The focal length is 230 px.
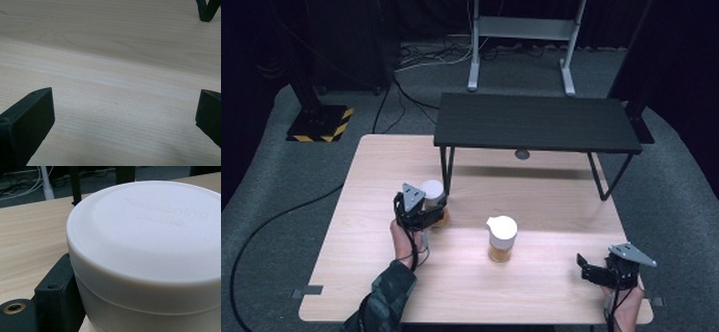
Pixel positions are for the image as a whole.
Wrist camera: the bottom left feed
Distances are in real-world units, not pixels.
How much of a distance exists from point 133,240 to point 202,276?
0.87 inches

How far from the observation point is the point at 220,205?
7.8 centimetres

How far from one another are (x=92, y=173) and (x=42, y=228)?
2.09 m

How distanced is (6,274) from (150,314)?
0.770ft

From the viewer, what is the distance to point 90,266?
2.39 inches

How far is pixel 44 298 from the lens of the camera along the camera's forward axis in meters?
0.07

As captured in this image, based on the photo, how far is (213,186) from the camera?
1.600ft

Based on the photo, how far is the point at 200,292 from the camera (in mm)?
55

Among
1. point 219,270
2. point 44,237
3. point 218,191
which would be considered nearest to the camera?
point 219,270

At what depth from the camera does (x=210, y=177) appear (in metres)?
0.54

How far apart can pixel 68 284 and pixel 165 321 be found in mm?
34

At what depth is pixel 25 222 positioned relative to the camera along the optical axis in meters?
0.35

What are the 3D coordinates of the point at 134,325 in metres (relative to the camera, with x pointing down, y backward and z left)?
(0.022, -0.064, -0.007)

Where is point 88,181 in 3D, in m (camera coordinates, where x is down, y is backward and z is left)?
(-0.635, -2.141, 0.198)

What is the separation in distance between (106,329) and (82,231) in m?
0.03

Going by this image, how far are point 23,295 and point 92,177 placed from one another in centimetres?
209.3

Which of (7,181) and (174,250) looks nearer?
(174,250)

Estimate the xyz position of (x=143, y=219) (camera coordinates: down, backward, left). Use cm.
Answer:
(-1.0, -7.3, -1.1)

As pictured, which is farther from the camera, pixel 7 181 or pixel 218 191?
pixel 7 181

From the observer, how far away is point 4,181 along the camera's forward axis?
2.00 metres

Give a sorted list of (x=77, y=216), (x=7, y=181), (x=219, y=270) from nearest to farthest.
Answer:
(x=219, y=270) < (x=77, y=216) < (x=7, y=181)

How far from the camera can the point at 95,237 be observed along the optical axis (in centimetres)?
6.8

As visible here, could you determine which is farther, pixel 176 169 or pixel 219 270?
pixel 176 169
